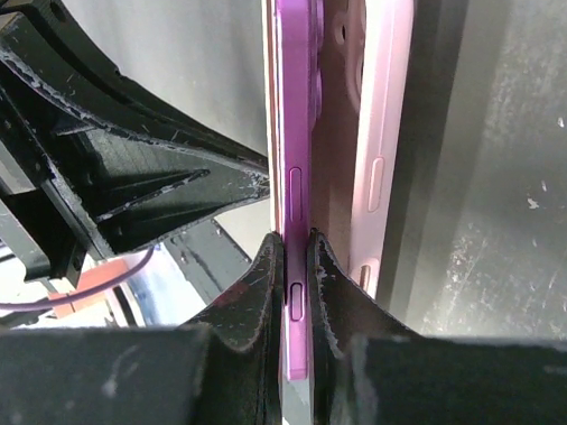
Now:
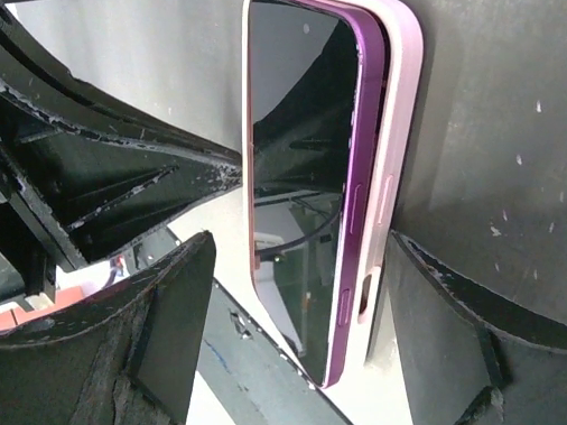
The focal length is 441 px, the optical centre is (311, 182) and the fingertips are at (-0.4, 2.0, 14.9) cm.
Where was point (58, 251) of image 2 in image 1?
[87, 239]
